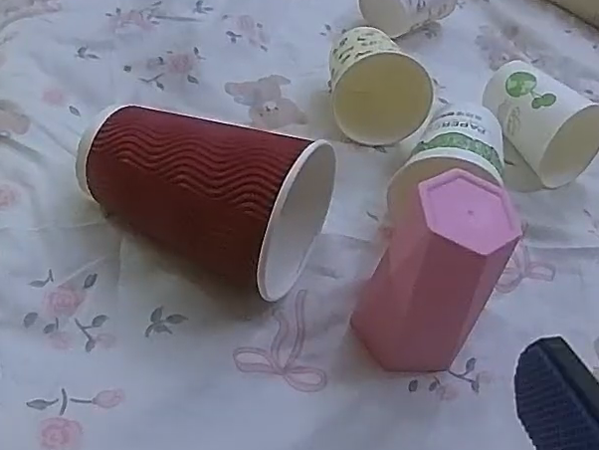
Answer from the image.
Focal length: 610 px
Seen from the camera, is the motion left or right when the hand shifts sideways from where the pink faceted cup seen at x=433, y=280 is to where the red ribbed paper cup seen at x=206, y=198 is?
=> left
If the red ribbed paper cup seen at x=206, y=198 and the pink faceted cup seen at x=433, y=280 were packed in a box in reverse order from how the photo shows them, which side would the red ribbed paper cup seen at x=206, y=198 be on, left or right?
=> right
